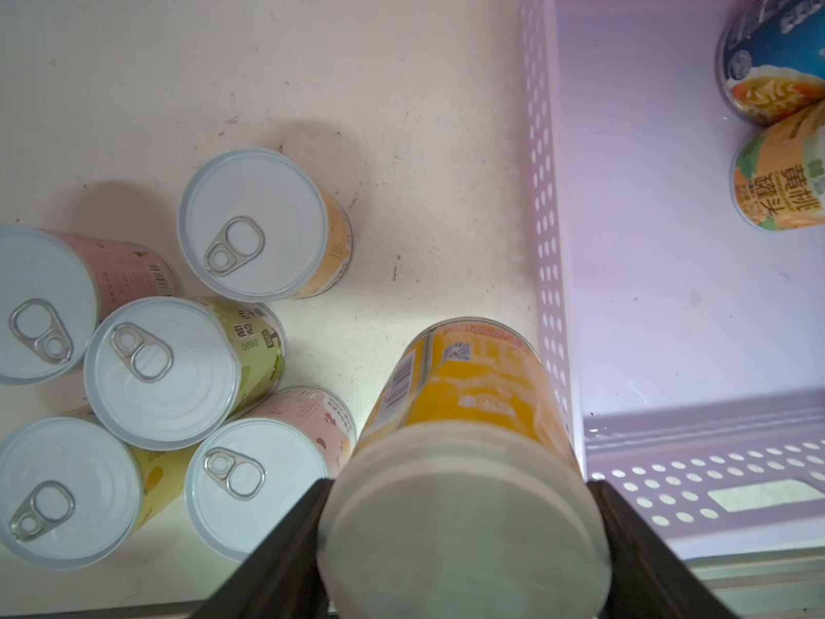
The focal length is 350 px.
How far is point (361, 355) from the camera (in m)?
0.245
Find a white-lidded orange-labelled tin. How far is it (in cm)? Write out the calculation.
Pixel: (53, 304)
Edges: (73, 234), (73, 367)
Apparent span = 367 - 234 = 133 px
Real span ≈ 6.4 cm
Distance from the camera = focal length * real span / apparent span = 350 * 6.4 / 133 = 16.8 cm
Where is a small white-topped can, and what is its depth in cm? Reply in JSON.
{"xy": [263, 228], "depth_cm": 18.1}
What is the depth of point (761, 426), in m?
0.273
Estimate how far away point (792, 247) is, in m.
0.270
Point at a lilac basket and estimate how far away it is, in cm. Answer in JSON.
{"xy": [751, 357], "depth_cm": 27.0}
